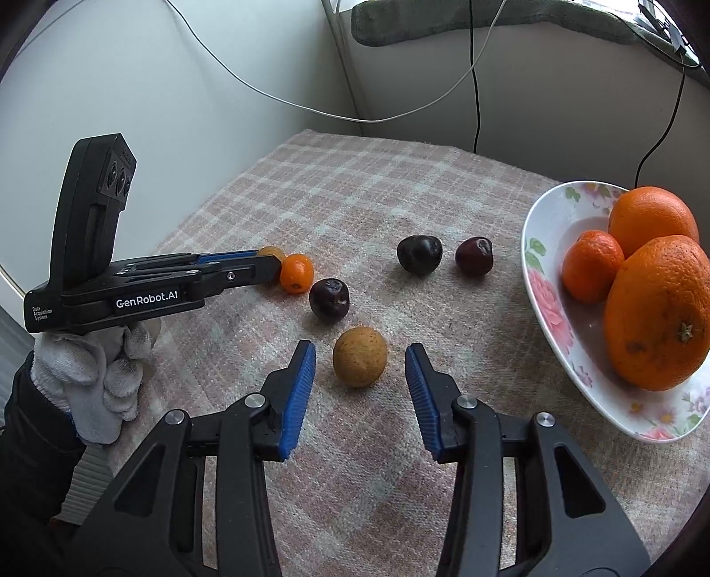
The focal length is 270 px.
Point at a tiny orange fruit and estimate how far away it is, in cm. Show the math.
Position in the image: (297, 267)
Edges: (294, 294), (300, 254)
Size in the image = √((300 - 294)² + (294 - 254)²) = 40 px
Actual size ≈ 2.7 cm
Depth = focal length × actual size / size in the image = 270 × 2.7 / 40 = 18.2 cm
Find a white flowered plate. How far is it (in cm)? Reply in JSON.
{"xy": [570, 209], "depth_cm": 13.7}
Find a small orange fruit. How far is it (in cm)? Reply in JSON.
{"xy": [585, 269], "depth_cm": 10.2}
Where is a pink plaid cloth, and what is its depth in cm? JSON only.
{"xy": [360, 499], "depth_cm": 9.4}
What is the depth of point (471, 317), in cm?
14.2
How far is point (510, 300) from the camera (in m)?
0.141
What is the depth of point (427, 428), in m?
0.068
